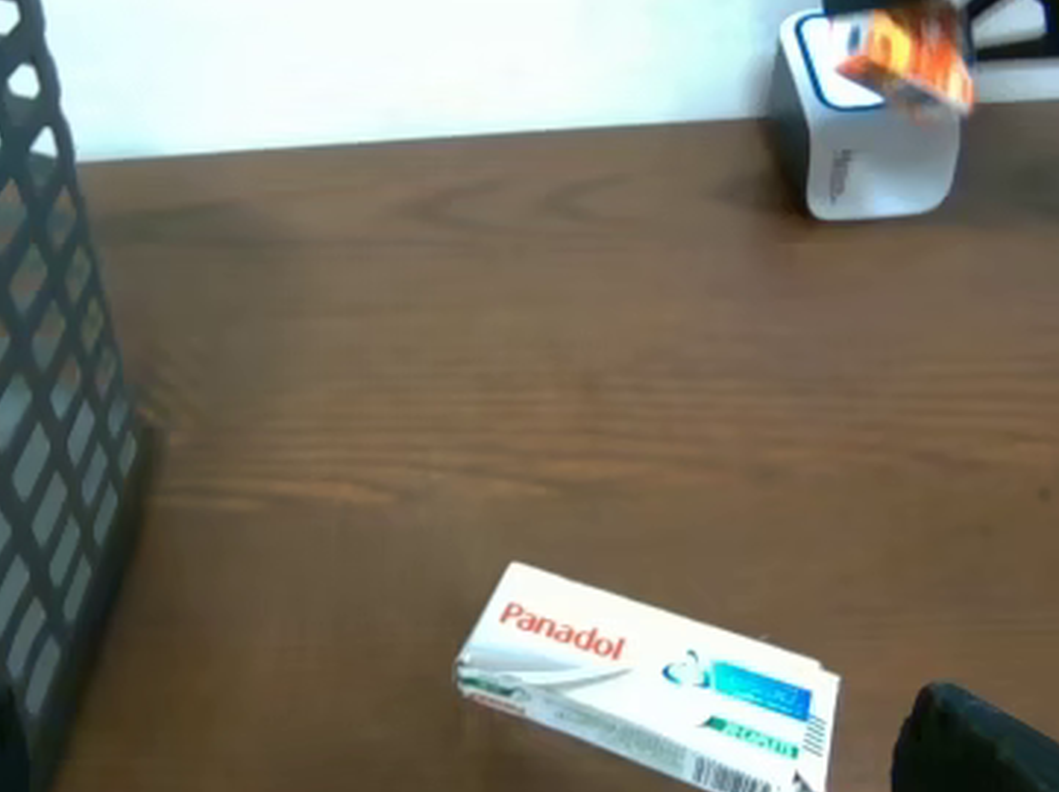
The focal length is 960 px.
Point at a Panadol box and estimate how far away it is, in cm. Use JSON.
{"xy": [708, 705], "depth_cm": 32.7}
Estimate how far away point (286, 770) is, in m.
0.34
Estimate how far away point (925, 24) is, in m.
0.42
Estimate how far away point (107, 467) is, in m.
0.37
